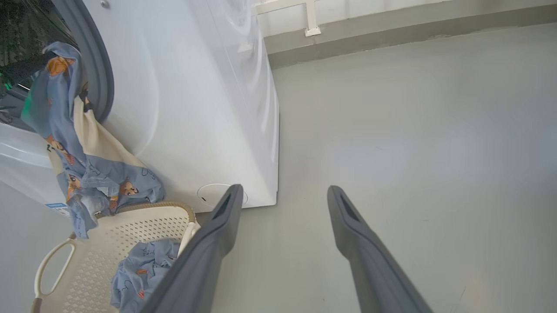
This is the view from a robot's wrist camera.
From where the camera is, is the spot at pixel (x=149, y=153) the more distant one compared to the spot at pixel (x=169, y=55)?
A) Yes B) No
A
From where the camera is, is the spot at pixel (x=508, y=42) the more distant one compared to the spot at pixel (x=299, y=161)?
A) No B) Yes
B
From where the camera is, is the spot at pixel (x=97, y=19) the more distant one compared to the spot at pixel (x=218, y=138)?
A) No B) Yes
A
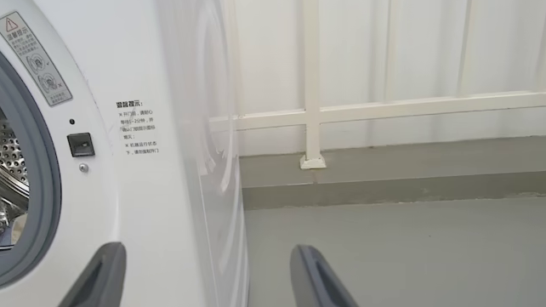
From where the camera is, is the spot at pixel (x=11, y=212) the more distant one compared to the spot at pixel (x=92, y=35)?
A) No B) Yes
B
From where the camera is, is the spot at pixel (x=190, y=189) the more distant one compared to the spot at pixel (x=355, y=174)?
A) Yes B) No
B
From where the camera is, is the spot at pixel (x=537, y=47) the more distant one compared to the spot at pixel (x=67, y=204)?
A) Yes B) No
A
